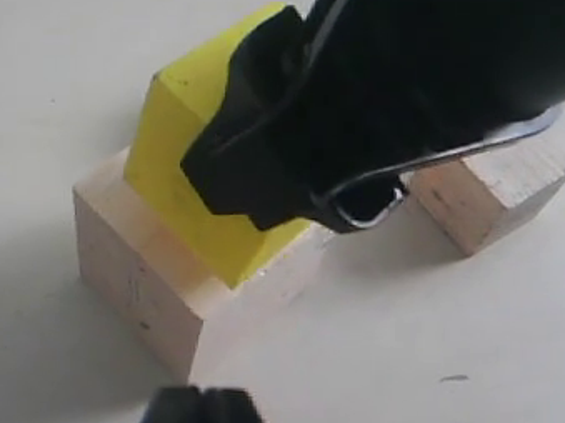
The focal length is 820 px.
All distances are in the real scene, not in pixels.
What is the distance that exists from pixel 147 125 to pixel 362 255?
0.180m

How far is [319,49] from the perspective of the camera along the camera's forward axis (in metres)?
0.197

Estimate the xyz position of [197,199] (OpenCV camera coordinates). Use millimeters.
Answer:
(-28, -4, 272)

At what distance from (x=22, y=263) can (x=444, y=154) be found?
24.7cm

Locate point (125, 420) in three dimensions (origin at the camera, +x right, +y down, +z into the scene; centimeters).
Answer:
(-6.8, 9.2, 35.3)

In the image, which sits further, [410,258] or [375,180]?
[410,258]

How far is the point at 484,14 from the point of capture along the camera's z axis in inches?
6.84

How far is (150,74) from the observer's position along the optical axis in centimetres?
45.6

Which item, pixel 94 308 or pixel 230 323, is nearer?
pixel 230 323

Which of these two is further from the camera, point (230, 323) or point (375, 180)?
point (230, 323)

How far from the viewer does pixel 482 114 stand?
189 millimetres

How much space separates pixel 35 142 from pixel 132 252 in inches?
5.45

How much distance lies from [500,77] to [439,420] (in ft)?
0.774

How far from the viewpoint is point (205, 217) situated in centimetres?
27.4

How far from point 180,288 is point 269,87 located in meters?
0.112

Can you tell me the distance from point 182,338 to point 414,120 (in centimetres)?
16.8

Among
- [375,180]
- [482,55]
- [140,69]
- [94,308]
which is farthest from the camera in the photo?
[140,69]

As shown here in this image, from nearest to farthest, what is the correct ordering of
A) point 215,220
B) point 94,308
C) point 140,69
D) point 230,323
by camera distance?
point 215,220
point 230,323
point 94,308
point 140,69

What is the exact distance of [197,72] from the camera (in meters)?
0.257

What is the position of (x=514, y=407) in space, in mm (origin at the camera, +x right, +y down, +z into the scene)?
(106, 90, 391)

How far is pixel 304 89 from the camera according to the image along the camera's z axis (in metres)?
0.203

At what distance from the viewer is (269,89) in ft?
0.713

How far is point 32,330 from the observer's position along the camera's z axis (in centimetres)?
36.6
